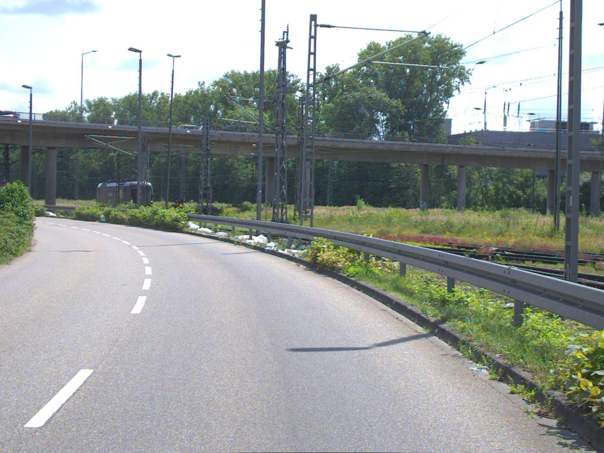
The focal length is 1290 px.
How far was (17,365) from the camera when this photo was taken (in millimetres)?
12047

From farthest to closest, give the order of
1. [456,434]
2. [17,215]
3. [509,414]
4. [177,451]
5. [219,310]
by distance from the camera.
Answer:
[17,215] → [219,310] → [509,414] → [456,434] → [177,451]

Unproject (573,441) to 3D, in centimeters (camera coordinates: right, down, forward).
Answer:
(174, 136, 824)

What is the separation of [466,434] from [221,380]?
3.05 meters

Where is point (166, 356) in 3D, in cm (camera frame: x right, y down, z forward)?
(-132, 126, 1265)

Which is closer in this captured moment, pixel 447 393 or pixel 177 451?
pixel 177 451

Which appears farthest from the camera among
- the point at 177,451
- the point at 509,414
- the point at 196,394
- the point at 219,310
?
the point at 219,310

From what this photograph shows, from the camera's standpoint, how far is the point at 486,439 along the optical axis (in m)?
8.30

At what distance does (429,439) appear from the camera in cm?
830

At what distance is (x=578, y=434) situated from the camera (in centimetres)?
839

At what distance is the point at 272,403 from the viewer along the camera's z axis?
9754 mm

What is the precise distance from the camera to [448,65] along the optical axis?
41388 millimetres

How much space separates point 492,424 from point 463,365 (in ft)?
9.67

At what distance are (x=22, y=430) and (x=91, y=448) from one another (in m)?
0.85

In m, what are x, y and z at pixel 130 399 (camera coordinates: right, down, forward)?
(-1.33, 1.33, 10.00)

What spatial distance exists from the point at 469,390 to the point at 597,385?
86.7 inches

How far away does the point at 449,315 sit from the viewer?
50.9 feet

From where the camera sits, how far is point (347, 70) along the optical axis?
40192mm

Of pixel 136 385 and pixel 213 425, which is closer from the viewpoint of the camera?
pixel 213 425

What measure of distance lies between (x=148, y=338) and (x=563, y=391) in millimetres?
6042

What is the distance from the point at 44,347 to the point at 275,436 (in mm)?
5640

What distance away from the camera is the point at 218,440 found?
8.25 m

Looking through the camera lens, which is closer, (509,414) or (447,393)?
(509,414)
